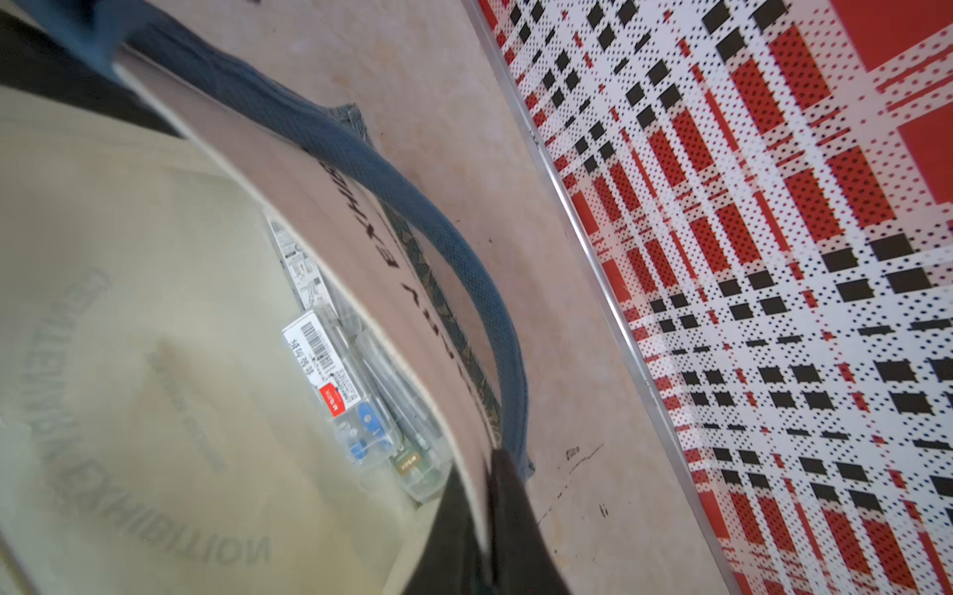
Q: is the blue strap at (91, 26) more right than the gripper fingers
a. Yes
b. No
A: b.
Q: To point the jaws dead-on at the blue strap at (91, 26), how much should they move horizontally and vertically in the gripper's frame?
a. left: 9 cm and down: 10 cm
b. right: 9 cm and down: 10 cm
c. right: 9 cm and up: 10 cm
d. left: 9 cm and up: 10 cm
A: d.
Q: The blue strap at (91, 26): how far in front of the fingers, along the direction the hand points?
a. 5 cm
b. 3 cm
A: b.
